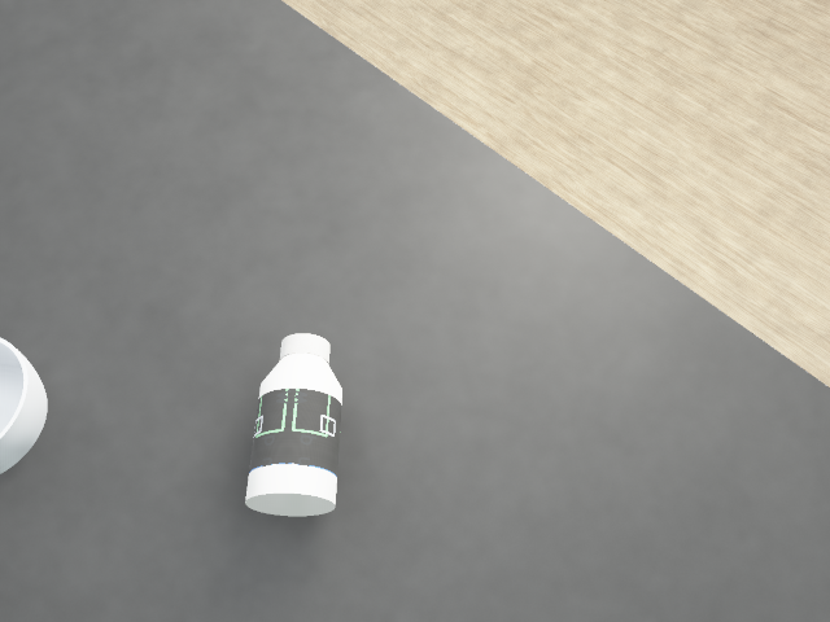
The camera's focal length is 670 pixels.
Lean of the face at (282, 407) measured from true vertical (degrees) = 77
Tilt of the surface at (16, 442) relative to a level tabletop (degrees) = 84
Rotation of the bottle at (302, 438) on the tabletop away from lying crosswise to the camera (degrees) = 90
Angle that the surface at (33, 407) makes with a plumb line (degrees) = 4
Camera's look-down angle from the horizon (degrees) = 59
